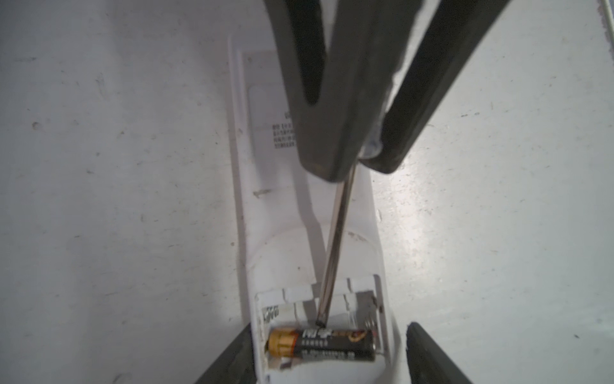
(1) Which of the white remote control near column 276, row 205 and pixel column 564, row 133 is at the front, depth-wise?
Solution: The white remote control near column 276, row 205.
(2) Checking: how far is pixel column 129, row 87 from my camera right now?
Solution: 9.9 cm.
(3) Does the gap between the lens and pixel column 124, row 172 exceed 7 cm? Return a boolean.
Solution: True
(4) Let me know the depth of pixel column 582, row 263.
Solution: 11.3 cm.
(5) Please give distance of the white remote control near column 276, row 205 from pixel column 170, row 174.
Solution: 5.3 cm.
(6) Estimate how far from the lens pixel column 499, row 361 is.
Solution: 10.5 cm.
